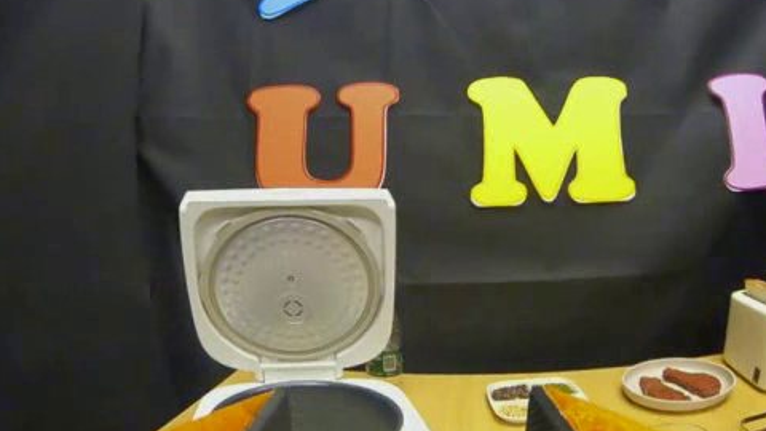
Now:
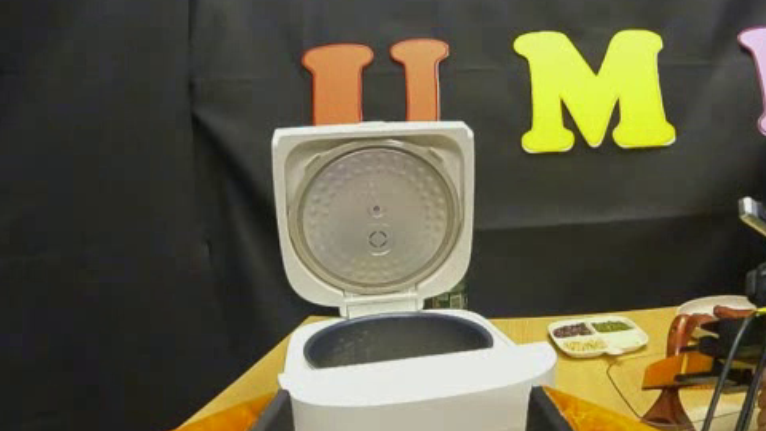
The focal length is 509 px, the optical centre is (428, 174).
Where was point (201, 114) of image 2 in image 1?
[145, 151]
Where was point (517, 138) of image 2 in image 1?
[466, 191]
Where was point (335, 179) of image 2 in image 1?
[247, 247]
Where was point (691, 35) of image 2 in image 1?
[658, 82]
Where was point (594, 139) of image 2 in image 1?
[548, 193]
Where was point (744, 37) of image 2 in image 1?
[714, 84]
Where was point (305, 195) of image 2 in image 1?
[216, 262]
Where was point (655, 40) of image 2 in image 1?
[618, 87]
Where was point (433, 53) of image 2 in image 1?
[382, 98]
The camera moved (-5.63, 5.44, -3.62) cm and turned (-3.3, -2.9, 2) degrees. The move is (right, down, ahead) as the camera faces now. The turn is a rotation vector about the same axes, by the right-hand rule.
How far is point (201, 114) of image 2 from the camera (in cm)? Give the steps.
Match in image 1: (145, 151)
Lens distortion: too large to triangulate
Estimated depth: about 101.1 cm
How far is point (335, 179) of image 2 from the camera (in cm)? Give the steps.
Match in image 1: (247, 247)
Lens distortion: too large to triangulate
Estimated depth: about 53.6 cm
